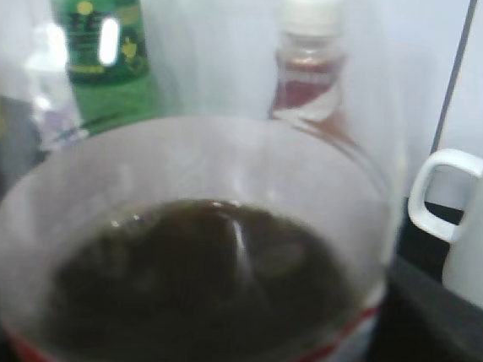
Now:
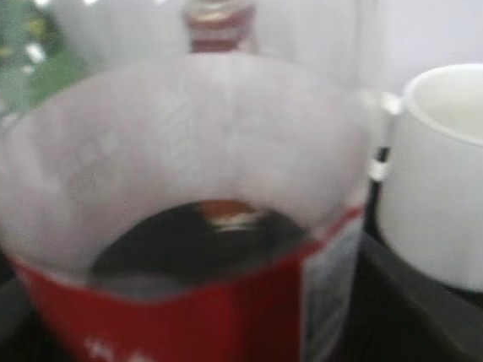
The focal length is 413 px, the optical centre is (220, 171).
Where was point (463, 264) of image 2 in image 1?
out of view
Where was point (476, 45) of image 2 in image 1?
out of view
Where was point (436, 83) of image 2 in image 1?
out of view
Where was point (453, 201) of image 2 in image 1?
out of view
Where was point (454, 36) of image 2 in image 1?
out of view
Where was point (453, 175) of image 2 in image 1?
out of view
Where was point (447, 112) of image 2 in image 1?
out of view
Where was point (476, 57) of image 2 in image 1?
out of view
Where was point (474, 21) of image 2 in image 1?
out of view
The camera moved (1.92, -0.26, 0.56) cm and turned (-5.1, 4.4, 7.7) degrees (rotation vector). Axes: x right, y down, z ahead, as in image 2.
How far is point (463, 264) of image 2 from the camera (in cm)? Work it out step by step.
In image 1: out of view, so can't triangulate
Depth ≈ 17.3 cm
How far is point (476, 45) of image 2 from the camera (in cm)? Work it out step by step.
In image 1: out of view, so can't triangulate
Depth ≈ 28.4 cm
